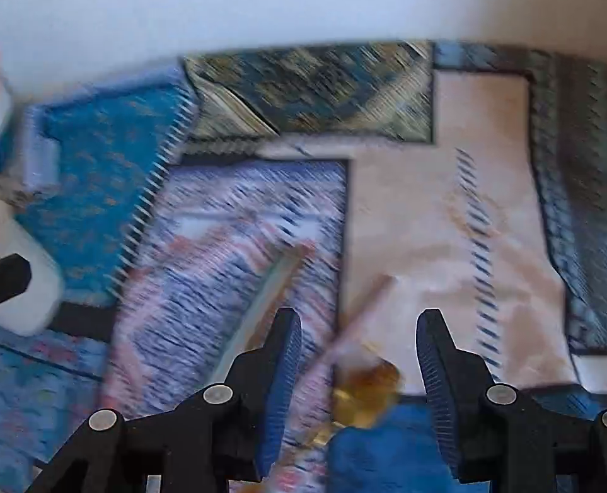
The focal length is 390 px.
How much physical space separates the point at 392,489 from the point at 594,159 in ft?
0.990

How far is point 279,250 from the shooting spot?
0.287m

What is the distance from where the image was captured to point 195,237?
0.302 metres

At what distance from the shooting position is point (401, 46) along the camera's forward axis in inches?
11.78

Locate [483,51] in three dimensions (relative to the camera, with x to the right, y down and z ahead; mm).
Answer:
(156, -174, 287)

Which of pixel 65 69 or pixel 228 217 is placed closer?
pixel 228 217

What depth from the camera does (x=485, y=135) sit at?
0.316 m

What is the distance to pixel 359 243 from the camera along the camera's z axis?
0.924 feet

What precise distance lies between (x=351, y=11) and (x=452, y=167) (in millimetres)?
162

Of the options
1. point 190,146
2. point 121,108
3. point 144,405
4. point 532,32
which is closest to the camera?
point 144,405

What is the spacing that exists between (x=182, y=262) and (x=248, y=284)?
0.190ft

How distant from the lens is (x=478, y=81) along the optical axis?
1.003 feet

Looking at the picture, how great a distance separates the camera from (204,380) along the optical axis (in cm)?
24.6

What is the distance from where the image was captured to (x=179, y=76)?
352 millimetres

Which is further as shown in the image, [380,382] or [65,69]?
[65,69]

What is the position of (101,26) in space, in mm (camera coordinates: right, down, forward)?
(-219, -221, 319)

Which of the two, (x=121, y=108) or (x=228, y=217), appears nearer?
(x=228, y=217)

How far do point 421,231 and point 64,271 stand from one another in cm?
30.6

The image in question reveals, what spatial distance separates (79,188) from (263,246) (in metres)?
0.218

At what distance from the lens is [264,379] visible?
8.8 centimetres

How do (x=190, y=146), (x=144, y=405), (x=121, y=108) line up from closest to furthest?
(x=144, y=405)
(x=190, y=146)
(x=121, y=108)

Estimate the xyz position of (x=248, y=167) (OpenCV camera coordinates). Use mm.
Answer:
(-49, -67, 329)
